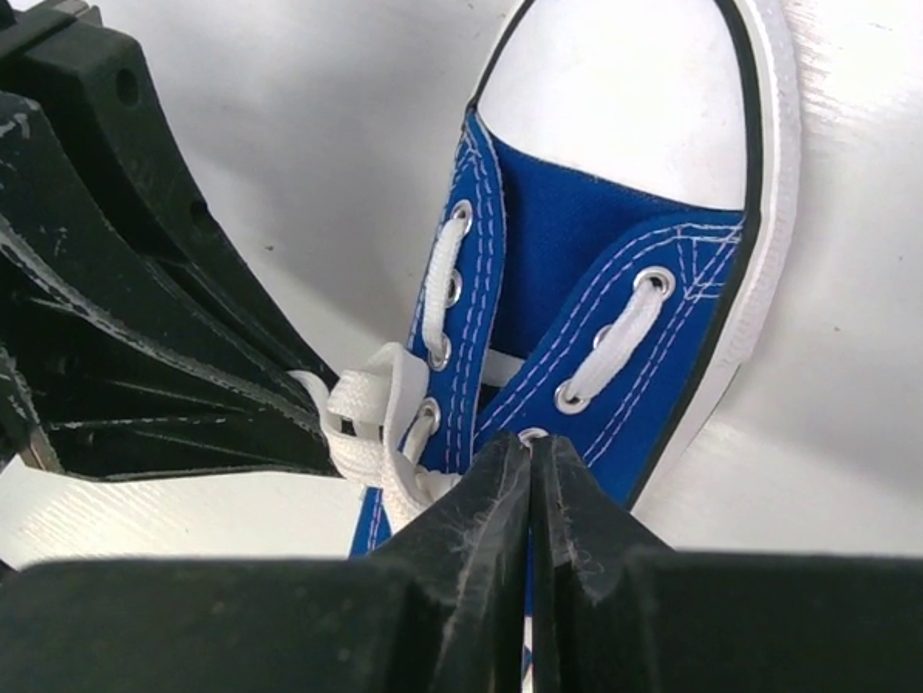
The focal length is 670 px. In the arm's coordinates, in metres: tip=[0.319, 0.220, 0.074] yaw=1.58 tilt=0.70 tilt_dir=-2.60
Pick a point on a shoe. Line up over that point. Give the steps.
Shoe: at (617, 226)
Going straight down, the gripper lands at: (559, 420)
Error right in the image ≈ 0.011 m
Error up in the image ≈ 0.047 m
Image right, in the arm's axes = (cos(yaw), sin(yaw)) = (cos(1.58), sin(1.58)) = (-0.009, 1.000)
Image up, in the arm's axes = (-sin(yaw), cos(yaw)) = (-1.000, -0.009)
Move = error right × image right + error up × image up = 0.011 × (-0.009, 1.000) + 0.047 × (-1.000, -0.009) = (-0.047, 0.011) m
Target = tip + move = (0.319, 0.220) + (-0.047, 0.011) = (0.272, 0.231) m
Distance to move = √((-0.047)² + 0.011²) = 0.048 m
Lined up already (within 0.02 m)? 0.048 ≥ 0.02, so no
